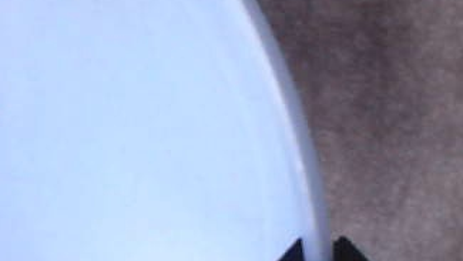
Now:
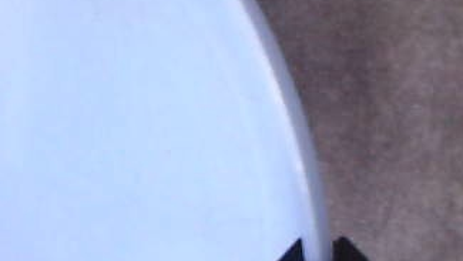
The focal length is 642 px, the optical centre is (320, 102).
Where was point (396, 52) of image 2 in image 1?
[419, 7]
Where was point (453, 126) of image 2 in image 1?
out of view
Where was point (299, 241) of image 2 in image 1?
on the gripper
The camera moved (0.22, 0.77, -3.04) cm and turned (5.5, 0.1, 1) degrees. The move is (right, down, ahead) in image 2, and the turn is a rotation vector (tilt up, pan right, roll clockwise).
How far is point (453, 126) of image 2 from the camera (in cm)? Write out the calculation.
In image 1: out of view, so can't triangulate
Depth by eye ≈ 22.1 cm
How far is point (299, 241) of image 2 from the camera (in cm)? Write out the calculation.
In image 1: it moves with the camera, so can't triangulate
Depth by eye ≈ 12.3 cm
